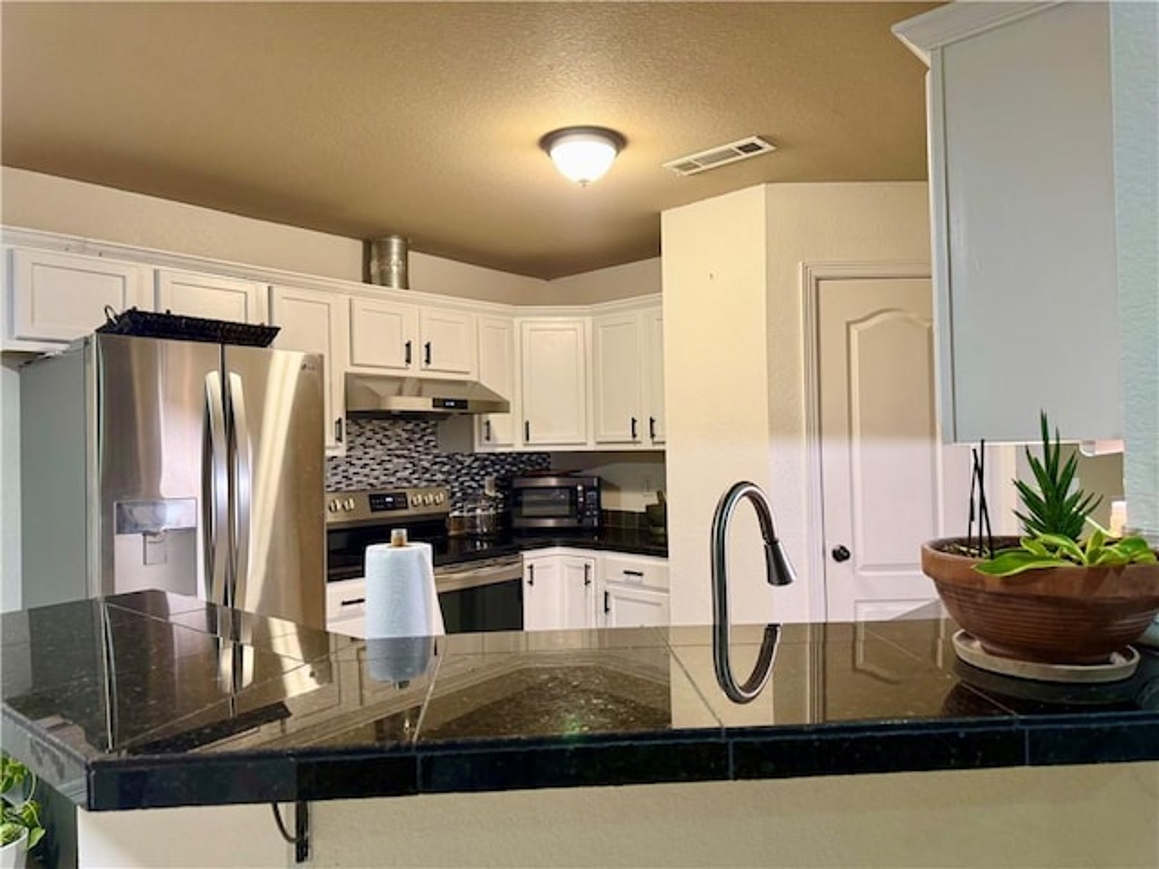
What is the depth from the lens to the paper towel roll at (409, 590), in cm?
111.2
